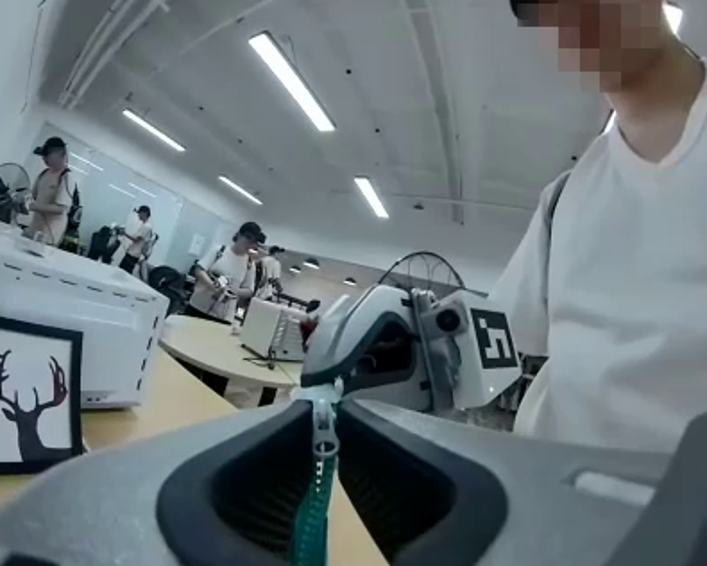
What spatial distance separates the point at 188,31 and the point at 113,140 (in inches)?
105.32

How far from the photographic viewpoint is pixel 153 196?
422.9cm

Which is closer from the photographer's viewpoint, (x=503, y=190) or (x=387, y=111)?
(x=387, y=111)

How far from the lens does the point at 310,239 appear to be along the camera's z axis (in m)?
5.77

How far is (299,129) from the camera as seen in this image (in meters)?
3.96

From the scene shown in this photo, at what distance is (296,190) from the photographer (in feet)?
19.91

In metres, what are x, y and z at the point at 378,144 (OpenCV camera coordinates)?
(0.417, -2.134, 3.880)

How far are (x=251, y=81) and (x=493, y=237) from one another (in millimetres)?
4859

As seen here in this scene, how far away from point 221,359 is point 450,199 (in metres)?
4.30

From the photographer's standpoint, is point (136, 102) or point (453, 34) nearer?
point (453, 34)

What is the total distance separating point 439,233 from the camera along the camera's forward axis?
522.4 cm

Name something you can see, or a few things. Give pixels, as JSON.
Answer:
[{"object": "green zip tape", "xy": [312, 538]}, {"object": "silver slider", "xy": [324, 434]}]

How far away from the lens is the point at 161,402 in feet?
1.73

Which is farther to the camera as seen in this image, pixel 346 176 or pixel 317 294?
pixel 317 294

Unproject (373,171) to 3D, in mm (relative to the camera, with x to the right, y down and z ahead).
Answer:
(382, -2030, 4686)

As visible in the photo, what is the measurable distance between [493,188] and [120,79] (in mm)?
6539

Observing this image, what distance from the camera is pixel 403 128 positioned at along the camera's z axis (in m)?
3.36

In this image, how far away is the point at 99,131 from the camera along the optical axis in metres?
3.12
